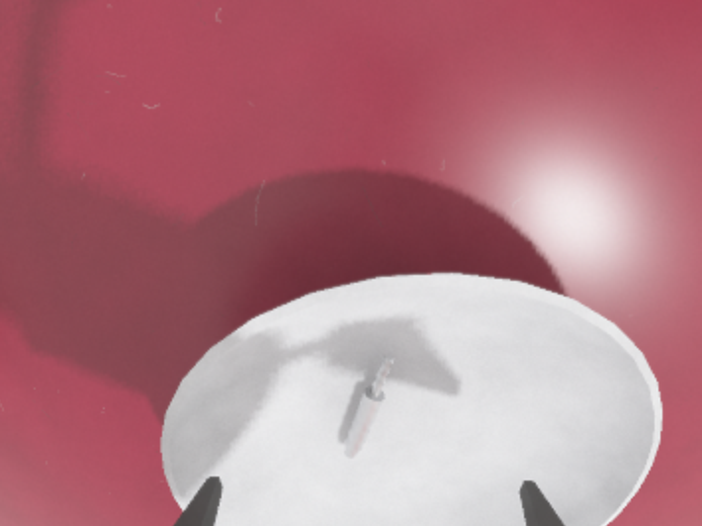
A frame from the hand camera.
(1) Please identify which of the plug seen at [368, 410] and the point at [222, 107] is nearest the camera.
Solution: the point at [222, 107]
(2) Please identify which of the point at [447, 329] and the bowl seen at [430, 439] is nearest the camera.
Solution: the point at [447, 329]
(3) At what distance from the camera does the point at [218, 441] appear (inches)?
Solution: 6 inches
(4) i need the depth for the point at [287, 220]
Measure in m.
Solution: 0.14 metres
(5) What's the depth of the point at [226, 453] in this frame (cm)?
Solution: 15 centimetres
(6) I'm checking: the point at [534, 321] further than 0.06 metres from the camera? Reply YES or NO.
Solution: YES
